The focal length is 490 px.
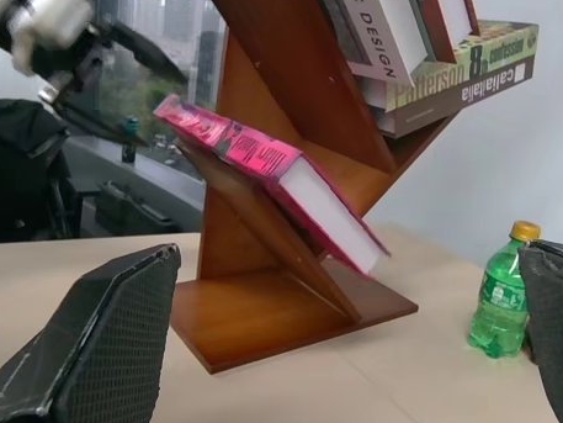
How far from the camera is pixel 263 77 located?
0.556m

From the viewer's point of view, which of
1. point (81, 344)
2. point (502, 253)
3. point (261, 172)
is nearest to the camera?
point (81, 344)

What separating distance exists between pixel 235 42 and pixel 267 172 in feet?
0.776

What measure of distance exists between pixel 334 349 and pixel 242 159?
0.766 feet

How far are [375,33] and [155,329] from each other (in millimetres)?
337

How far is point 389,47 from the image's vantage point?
37.3cm

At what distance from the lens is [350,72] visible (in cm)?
43.4

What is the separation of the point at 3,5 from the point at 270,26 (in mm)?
227

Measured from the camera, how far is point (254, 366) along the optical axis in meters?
0.462

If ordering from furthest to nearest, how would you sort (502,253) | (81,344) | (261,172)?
(502,253) > (261,172) > (81,344)

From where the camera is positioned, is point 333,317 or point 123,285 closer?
point 123,285

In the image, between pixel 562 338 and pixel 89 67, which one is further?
pixel 89 67

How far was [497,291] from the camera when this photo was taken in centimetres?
50.1

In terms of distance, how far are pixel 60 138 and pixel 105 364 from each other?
1.297 m

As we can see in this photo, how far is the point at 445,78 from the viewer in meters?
0.457

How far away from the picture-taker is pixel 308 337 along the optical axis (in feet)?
1.657

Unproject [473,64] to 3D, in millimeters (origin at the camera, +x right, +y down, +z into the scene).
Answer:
(190, -145, 471)

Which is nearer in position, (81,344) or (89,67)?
(81,344)

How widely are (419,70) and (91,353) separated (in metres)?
0.426

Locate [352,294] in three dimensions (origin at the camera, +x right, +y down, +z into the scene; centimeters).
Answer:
(8.8, 10.2, 59.6)

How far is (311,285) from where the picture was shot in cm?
59.4

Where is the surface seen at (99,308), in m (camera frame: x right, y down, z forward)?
(-0.027, 0.014, 0.073)

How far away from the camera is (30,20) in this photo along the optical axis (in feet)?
1.318
